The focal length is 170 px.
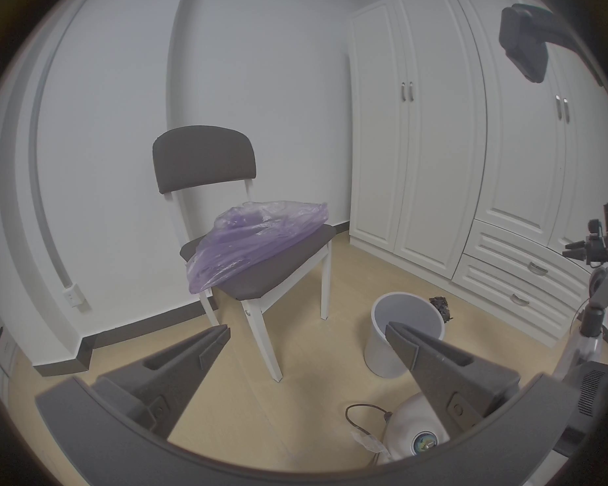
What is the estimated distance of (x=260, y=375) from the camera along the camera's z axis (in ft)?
1.63

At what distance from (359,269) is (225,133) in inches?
39.73

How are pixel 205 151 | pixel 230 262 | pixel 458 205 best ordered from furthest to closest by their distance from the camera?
pixel 458 205 > pixel 205 151 > pixel 230 262

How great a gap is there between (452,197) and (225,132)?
1.04m

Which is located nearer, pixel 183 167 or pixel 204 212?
pixel 183 167

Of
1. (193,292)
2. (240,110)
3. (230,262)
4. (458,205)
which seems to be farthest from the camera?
(240,110)

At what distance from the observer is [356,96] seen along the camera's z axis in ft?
2.85

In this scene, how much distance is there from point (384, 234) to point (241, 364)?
3.490 feet

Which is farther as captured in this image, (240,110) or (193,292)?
(240,110)

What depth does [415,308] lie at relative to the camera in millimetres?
497

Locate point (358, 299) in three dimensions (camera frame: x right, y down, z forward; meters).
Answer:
(0.276, 0.291, 0.822)

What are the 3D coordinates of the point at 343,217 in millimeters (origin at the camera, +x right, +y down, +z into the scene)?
(361, -231, 1520)

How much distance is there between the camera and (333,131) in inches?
44.78

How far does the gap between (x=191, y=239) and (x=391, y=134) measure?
4.193ft

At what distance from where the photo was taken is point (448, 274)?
0.75m

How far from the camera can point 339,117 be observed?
1.12m

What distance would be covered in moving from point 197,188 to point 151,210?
333mm

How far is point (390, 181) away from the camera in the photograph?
0.91m

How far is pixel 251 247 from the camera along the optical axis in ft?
1.12

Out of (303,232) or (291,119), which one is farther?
(291,119)

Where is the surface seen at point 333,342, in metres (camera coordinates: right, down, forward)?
(0.119, 0.398, 0.620)

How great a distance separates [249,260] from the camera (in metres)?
0.33

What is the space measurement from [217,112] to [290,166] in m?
0.55
